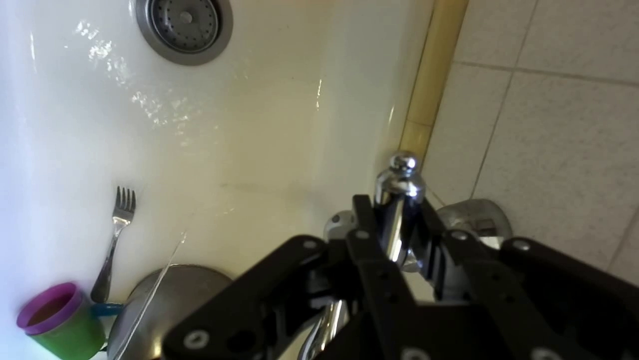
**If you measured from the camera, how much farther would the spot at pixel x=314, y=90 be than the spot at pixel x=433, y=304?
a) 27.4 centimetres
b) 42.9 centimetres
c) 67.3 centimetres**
b) 42.9 centimetres

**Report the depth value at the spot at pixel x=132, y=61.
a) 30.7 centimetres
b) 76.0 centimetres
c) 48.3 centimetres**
c) 48.3 centimetres

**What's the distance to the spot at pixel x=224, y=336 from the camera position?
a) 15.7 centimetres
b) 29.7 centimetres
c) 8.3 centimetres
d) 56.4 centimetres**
c) 8.3 centimetres

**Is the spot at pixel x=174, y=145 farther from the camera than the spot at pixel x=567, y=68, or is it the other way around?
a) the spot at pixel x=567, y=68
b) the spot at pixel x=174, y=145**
b) the spot at pixel x=174, y=145

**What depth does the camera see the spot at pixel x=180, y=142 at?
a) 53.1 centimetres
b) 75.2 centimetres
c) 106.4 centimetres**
a) 53.1 centimetres

